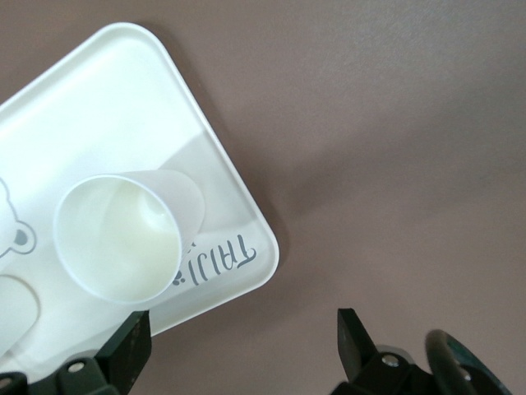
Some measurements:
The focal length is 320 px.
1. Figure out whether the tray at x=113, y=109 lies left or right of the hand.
From what I can see, left.
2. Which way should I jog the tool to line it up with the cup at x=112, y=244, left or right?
It's left for the cup at x=112, y=244.
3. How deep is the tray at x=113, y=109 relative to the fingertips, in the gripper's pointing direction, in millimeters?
Around 95 millimeters forward.
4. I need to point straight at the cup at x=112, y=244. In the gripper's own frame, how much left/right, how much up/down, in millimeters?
The gripper should go 96 millimeters left and 21 millimeters up.
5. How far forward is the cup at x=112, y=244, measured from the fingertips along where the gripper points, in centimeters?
Around 6.2 centimeters forward.
